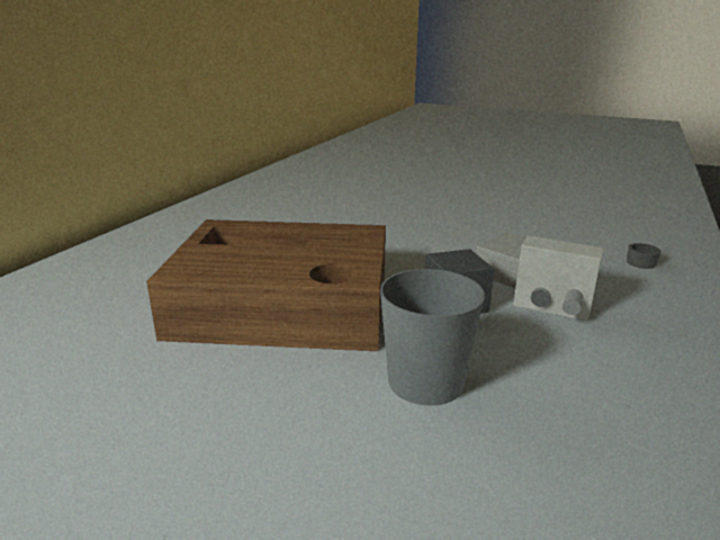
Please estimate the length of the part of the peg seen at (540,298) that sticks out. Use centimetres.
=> ~0.6 centimeters
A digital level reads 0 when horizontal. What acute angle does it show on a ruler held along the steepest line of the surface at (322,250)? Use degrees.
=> ~0°
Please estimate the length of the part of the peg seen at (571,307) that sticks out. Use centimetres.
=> ~2.2 centimeters
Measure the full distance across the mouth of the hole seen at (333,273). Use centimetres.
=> ~4.1 centimeters
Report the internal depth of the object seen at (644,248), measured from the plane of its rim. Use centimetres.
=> ~1.3 centimeters
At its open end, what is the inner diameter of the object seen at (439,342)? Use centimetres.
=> ~7.0 centimeters
